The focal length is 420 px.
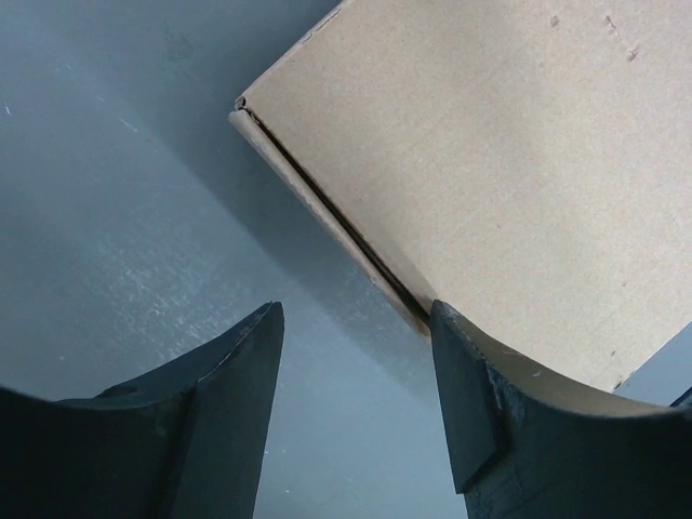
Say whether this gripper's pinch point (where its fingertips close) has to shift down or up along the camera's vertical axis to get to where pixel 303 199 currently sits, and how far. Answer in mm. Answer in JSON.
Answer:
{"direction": "up", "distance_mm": 38}

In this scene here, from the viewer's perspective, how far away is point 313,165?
0.125 metres

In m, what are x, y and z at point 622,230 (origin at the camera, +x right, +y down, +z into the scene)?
(0.101, -0.011, 0.157)

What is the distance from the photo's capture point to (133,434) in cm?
5.2

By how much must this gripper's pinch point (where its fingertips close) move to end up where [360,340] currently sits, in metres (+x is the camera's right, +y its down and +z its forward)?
(0.004, 0.021, 0.063)

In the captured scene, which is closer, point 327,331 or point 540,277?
point 540,277

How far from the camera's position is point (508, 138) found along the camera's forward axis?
0.137 metres

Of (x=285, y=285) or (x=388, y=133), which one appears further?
(x=285, y=285)

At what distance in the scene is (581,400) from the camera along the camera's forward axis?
0.221ft

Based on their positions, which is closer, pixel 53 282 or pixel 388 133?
pixel 388 133

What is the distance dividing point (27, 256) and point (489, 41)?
0.623ft

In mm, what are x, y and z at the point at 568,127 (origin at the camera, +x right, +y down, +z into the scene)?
(73, -45, 141)

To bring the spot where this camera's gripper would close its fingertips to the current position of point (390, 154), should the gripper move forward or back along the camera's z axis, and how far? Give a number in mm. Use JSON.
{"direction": "back", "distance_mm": 19}

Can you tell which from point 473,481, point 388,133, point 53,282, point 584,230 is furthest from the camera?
point 53,282

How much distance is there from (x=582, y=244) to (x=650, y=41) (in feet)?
0.232

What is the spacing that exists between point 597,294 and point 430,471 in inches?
5.79

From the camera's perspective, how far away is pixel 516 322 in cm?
15.6

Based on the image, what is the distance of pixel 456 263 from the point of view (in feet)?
0.474

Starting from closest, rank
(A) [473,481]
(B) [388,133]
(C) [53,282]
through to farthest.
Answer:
1. (A) [473,481]
2. (B) [388,133]
3. (C) [53,282]

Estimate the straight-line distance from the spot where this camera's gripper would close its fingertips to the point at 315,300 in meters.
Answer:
0.056

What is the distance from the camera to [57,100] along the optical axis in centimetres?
15.8

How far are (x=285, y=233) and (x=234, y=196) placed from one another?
0.027 metres

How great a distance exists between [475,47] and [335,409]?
0.176m

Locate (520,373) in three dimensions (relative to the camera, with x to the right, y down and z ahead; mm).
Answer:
(34, 23, 85)

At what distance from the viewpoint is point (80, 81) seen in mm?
158

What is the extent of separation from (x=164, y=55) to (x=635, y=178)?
183 millimetres

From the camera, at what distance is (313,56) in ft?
0.387
